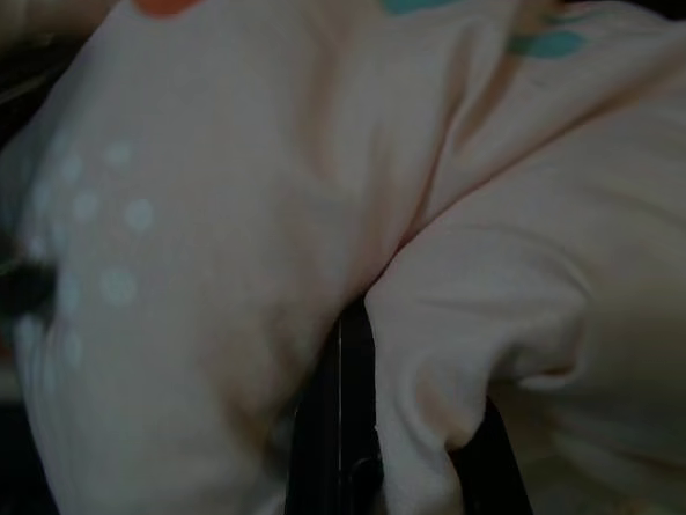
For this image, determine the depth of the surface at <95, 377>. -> 3.3 inches
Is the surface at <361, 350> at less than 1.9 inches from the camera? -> no
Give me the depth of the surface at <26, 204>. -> 4.2 inches
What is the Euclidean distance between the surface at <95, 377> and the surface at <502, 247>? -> 2.9 inches
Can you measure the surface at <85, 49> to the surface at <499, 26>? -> 3.9 inches
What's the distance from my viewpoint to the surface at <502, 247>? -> 2.8 inches
